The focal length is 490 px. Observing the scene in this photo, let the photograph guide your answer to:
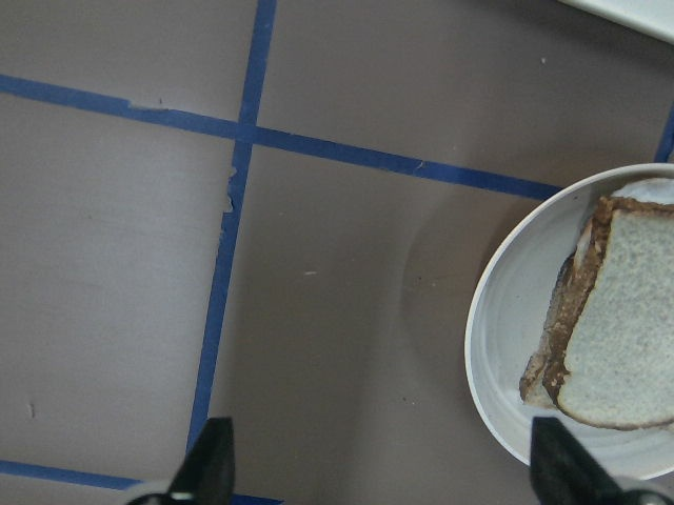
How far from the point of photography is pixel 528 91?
0.891ft

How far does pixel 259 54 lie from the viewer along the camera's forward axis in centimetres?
26.0

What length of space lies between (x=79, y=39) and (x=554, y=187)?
0.27 meters

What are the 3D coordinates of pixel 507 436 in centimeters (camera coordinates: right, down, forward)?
(10.2, 11.3, 29.9)

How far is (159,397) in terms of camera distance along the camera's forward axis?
1.004ft

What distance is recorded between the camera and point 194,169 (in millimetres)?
273

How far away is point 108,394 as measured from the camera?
0.996 feet

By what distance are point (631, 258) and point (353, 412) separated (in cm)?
18.5

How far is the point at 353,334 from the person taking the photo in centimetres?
30.2

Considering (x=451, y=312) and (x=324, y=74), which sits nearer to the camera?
(x=324, y=74)

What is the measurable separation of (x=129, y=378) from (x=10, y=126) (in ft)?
0.52

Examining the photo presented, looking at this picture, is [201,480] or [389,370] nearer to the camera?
[201,480]

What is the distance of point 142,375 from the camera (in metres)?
0.30

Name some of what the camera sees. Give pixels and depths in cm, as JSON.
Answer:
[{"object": "plate", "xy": [495, 348], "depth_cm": 29.9}]

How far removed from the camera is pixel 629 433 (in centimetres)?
31.9

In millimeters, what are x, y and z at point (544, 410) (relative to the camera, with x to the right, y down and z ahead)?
(131, 102, 313)

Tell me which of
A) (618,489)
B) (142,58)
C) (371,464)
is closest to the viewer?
(618,489)

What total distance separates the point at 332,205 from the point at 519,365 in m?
0.15
